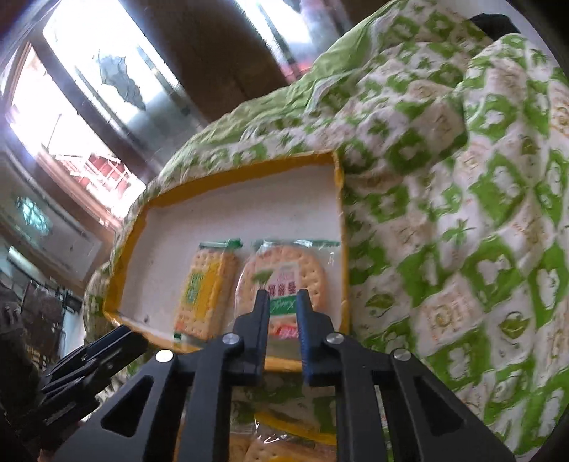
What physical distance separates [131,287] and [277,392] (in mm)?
242

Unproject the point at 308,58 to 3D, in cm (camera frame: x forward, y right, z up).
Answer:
(66.0, 10.2, 73.9)

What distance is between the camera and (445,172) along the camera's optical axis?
139 millimetres

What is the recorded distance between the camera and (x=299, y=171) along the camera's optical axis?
220mm

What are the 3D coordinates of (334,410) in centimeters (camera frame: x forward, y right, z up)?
(11.4, 3.6, -11.9)

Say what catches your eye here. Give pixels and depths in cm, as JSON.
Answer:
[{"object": "round cracker pack", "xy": [285, 274], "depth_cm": 17.0}, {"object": "quilt", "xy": [462, 213], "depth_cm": 10.8}]

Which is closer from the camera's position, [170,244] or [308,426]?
[308,426]

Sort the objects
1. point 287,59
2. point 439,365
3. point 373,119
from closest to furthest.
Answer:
point 439,365, point 373,119, point 287,59

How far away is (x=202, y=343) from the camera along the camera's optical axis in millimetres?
167

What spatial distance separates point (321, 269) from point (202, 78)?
38.38 inches

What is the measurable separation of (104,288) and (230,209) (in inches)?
10.20

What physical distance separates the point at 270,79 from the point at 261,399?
39.24 inches

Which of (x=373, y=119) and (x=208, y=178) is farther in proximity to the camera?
(x=208, y=178)

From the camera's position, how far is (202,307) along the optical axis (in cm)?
18.0

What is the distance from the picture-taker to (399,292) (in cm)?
13.9

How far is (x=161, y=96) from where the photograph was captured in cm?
75.6

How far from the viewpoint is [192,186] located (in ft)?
0.859

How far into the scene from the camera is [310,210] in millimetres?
204
